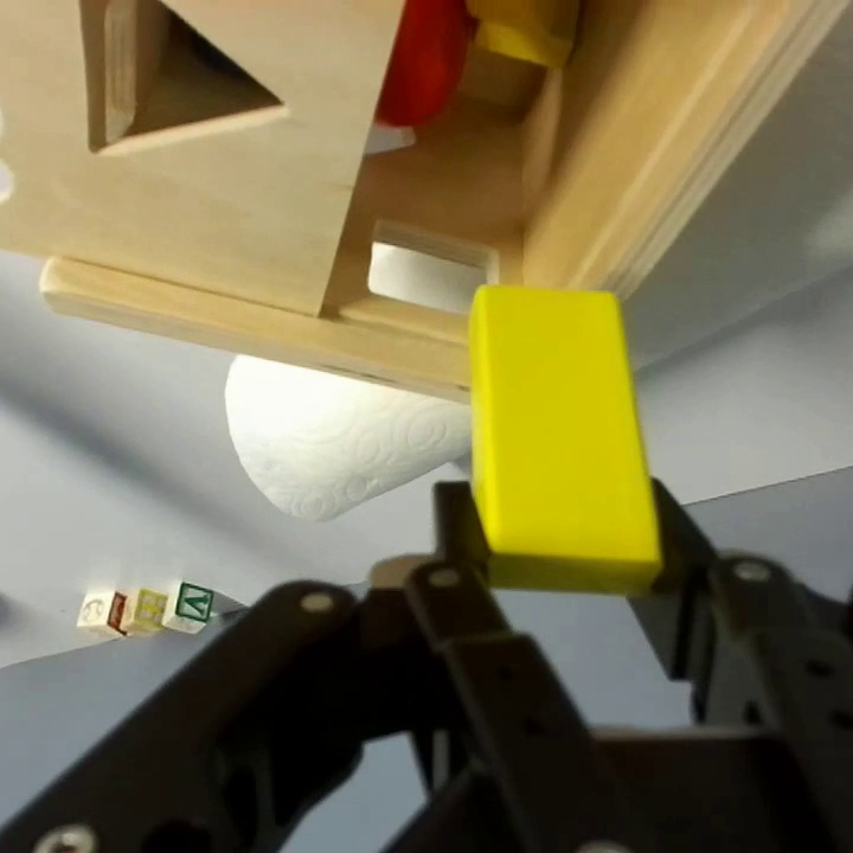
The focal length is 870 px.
Tell me how wide the yellow block is. In cm, please. Return JSON.
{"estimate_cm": 3.2}
Which is closest to the camera between the taller wooden cube and the yellow block? Return JSON.
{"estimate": "yellow block"}
Estimate, in the real 3D scene, the distance from the yellow block at pixel (562, 415) to the taller wooden cube at pixel (212, 179). In cm, please. Return JSON.
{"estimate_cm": 9.8}
